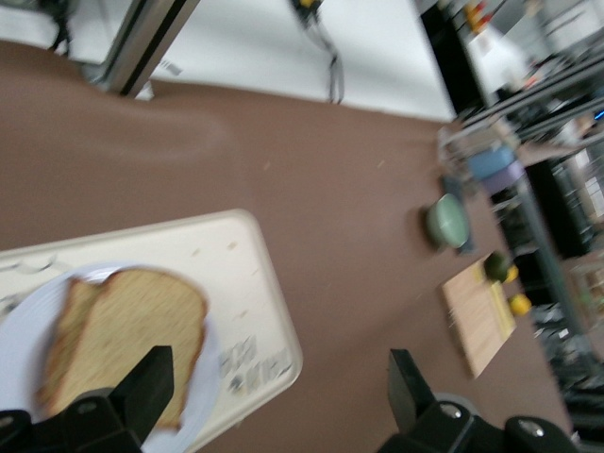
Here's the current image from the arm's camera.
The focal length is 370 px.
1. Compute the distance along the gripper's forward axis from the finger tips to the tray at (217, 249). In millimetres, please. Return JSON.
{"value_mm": 353}
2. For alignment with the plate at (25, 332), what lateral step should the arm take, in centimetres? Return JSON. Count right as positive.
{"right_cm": -24.8}
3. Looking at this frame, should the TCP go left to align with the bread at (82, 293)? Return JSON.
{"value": true}
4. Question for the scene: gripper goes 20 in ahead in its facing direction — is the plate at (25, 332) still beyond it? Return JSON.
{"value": false}
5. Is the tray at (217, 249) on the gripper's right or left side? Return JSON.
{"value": "left"}
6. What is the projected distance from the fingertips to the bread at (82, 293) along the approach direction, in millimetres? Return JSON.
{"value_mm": 181}
